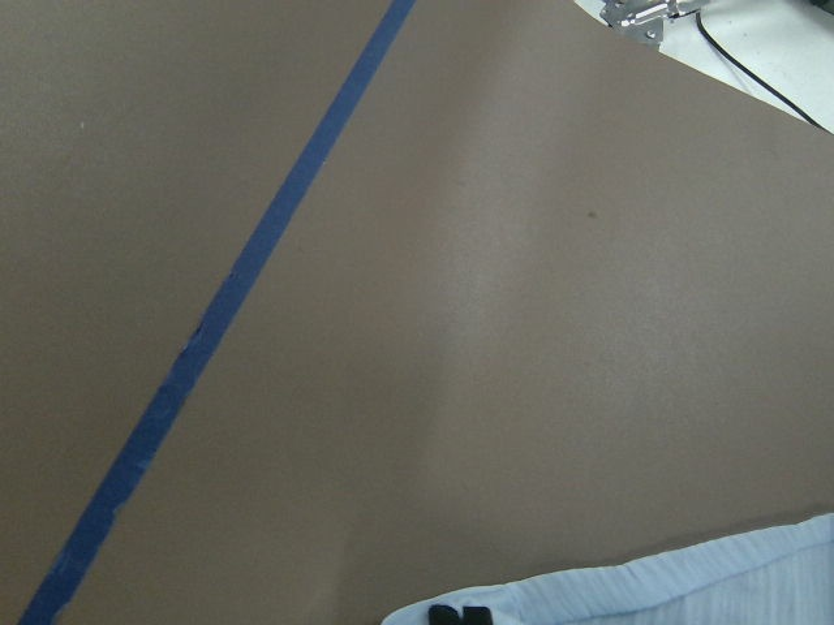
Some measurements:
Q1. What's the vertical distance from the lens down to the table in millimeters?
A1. 214 millimeters

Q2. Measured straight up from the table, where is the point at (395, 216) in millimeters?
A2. 0 millimeters

